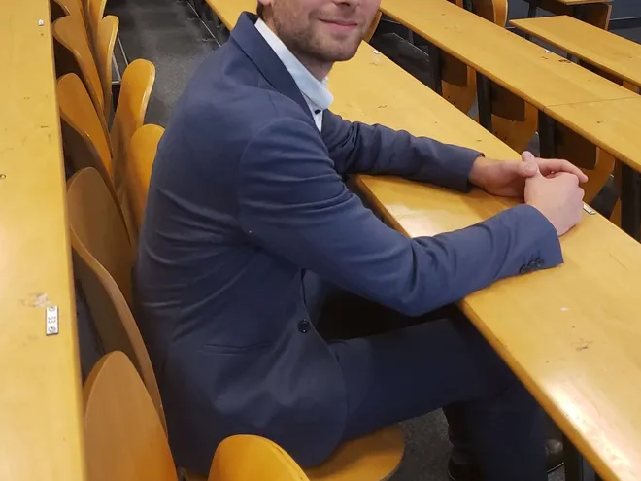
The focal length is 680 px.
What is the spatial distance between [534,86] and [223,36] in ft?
6.03

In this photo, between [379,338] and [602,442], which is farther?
[379,338]

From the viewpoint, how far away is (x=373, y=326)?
54.1 inches

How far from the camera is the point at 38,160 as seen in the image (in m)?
1.13

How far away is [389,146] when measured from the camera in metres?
1.32

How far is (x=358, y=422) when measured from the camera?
111cm

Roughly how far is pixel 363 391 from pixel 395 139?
0.49m

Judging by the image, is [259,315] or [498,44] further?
[498,44]

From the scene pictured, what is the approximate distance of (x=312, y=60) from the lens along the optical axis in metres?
1.06

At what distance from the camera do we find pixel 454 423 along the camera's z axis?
1.42 meters

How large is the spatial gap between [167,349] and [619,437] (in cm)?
61

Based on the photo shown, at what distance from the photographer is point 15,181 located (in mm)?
1065

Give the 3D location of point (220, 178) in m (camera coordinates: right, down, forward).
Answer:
(-0.14, -0.09, 0.92)

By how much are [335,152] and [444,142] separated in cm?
31

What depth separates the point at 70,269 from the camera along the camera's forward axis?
89cm

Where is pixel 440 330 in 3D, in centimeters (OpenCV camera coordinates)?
(20, 15, 120)

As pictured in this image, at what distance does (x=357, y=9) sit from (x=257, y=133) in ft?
0.97

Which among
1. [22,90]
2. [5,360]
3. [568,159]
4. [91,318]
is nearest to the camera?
[5,360]

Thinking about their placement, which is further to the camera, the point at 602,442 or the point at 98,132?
the point at 98,132

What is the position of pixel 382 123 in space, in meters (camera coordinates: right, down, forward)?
(0.14, -0.27, 1.60)

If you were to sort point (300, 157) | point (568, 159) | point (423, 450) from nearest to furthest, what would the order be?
point (300, 157), point (423, 450), point (568, 159)

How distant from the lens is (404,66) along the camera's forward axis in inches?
157

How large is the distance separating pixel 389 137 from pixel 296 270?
411mm
